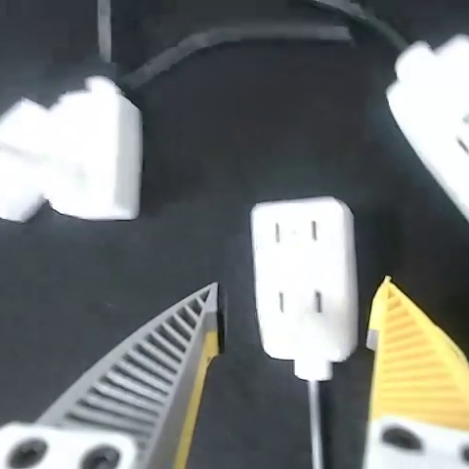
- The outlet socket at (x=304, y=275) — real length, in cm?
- Best guess, 6.6 cm.
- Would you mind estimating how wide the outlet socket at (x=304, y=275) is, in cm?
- Best guess: 3.1 cm.
